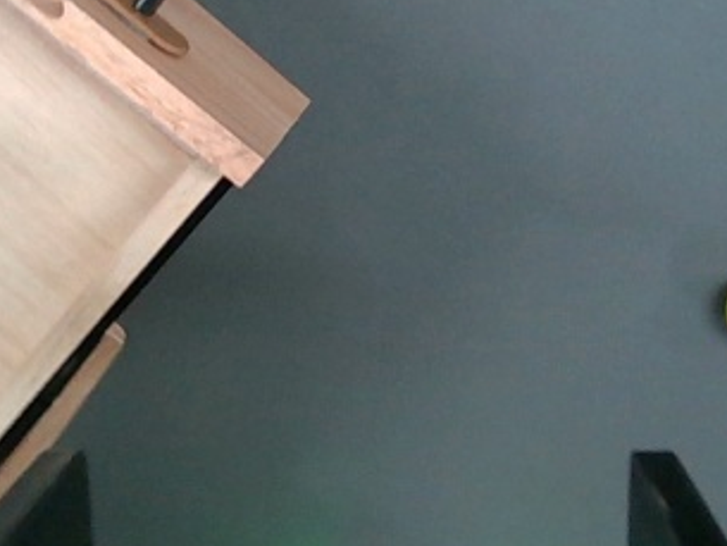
depth to the spot at pixel x=17, y=172 (mm) = 470
the spot at pixel x=718, y=537 compared to the spot at pixel x=682, y=439, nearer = spot at pixel x=718, y=537
spatial distance the spot at pixel x=280, y=354 to the spot at pixel x=17, y=172 (mm) = 291
